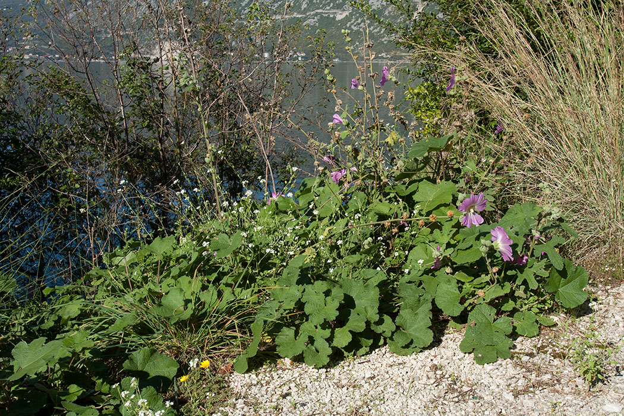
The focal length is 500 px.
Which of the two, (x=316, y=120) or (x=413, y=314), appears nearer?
(x=413, y=314)

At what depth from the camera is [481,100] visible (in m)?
3.48

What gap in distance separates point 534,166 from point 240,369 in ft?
7.27

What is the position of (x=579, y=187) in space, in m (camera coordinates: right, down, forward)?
(1.55, -0.12, 2.89)

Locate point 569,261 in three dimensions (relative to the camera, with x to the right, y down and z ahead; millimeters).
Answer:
(1149, 237, 2225)

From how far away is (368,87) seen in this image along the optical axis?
10039 mm

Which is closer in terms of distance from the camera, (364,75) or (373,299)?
(373,299)

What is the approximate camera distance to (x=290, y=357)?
6.68 feet

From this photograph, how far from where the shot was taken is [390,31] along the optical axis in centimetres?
496

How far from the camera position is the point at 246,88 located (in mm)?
5461

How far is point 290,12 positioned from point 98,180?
104 inches

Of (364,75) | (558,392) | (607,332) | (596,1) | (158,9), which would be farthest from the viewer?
(158,9)

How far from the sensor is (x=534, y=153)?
3164mm

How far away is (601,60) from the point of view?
3.12 m

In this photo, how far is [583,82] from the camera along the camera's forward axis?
121 inches

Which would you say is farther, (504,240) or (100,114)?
(100,114)

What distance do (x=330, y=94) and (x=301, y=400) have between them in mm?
7158

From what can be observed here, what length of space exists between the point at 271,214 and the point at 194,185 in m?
3.20

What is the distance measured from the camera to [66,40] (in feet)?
16.4

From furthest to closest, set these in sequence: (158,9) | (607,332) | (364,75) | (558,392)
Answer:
1. (158,9)
2. (364,75)
3. (607,332)
4. (558,392)

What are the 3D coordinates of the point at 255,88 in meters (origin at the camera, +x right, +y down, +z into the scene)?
(-0.65, -1.36, 5.70)

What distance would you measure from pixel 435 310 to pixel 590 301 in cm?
75

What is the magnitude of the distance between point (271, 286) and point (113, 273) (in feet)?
2.78
